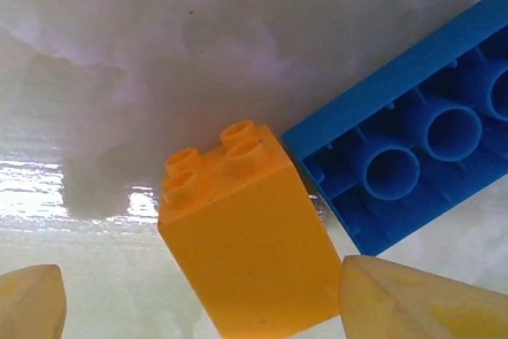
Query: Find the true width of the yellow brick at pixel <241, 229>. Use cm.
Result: 3.1
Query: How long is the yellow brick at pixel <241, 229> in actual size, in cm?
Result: 4.7
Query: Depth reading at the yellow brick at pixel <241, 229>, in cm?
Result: 9.5
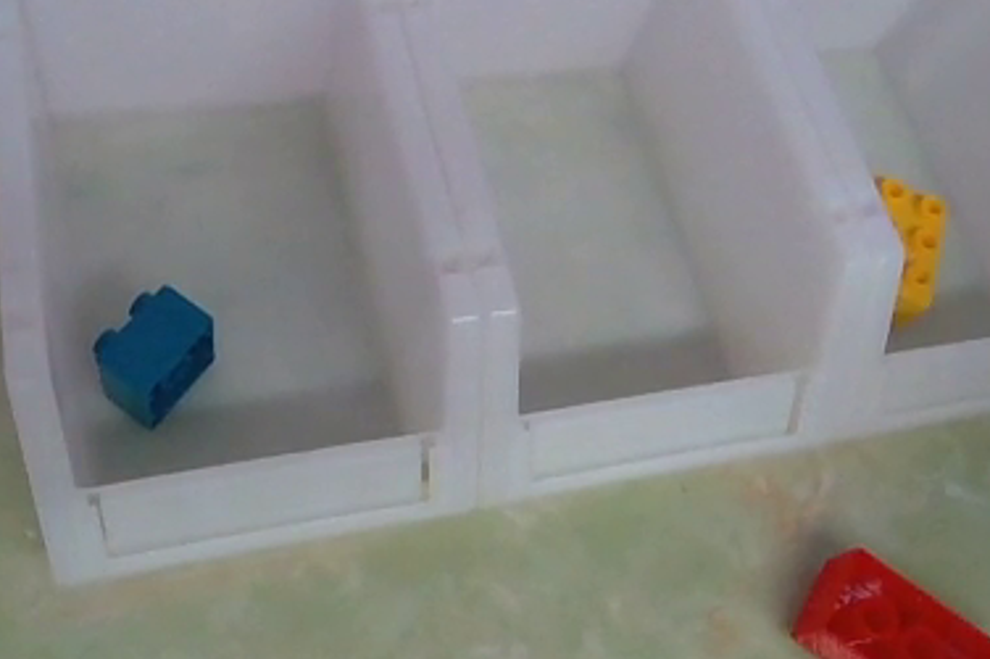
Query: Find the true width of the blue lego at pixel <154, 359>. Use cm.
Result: 3.9
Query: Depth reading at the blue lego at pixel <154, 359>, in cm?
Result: 30.3
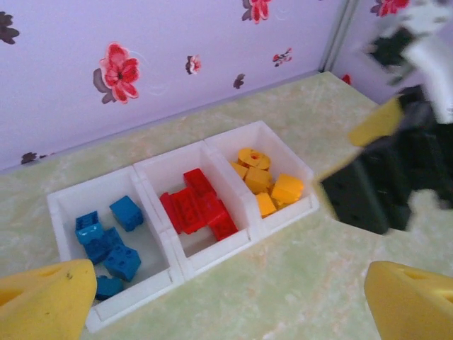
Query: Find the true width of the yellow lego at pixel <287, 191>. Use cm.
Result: 4.5
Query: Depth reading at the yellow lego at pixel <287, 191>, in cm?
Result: 43.8
